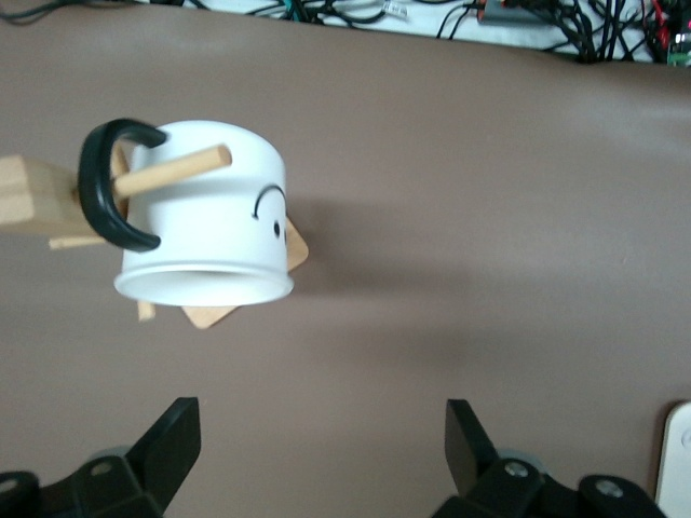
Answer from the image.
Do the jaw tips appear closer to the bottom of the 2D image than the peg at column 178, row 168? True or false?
true

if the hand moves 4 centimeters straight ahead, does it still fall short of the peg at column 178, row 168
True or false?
false

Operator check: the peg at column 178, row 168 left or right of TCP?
left

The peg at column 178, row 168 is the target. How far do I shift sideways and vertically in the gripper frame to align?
left 6.0 centimeters, then up 10.0 centimeters

